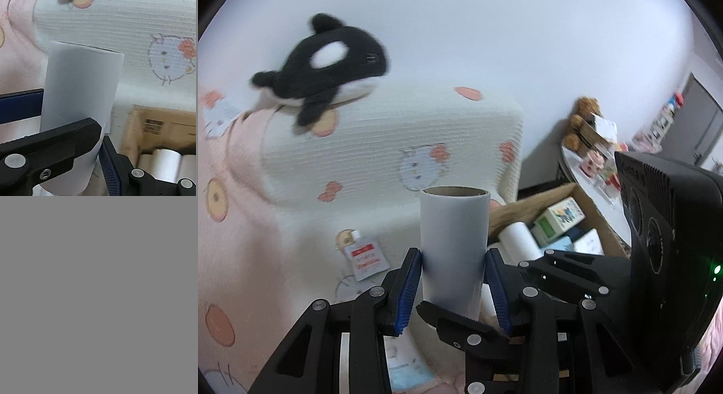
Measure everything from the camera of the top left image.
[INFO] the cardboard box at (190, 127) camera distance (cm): 17.5
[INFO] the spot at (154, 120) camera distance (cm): 18.5
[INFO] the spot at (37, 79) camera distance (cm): 47.1
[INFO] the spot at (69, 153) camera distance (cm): 6.5
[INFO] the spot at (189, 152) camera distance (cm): 21.4
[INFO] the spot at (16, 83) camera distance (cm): 43.8
